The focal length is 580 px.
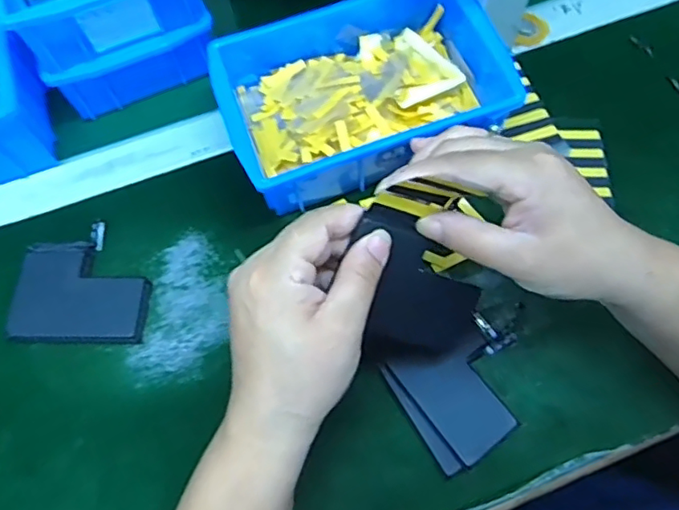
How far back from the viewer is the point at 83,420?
38.0 centimetres

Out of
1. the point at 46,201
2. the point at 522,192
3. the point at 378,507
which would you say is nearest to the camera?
the point at 522,192

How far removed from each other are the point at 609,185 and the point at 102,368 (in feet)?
1.260

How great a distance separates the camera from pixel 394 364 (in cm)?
37.9

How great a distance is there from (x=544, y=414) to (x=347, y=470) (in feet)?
0.411

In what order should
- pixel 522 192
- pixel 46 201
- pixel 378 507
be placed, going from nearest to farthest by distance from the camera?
pixel 522 192, pixel 378 507, pixel 46 201

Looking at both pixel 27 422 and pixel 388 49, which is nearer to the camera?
pixel 27 422

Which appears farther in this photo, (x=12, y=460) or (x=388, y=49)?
(x=388, y=49)

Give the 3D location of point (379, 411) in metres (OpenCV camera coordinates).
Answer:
(0.024, 0.094, 0.372)

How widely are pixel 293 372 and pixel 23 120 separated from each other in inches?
11.93

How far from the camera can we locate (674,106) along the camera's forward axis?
0.462 metres

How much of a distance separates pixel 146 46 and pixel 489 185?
29.8cm

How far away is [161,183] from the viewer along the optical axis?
0.448 metres

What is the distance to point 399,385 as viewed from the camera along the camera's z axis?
37.7 cm

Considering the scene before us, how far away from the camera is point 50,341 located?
0.397 m

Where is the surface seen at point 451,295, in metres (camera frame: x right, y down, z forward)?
(0.073, 0.025, 0.386)

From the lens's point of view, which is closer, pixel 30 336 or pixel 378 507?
pixel 378 507

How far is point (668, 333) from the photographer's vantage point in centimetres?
30.6

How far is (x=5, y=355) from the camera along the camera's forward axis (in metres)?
0.399

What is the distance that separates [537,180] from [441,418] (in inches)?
6.66

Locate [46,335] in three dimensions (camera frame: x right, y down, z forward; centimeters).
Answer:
(-19.6, 5.2, 39.6)

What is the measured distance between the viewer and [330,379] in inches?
10.46

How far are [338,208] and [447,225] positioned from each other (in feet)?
0.185
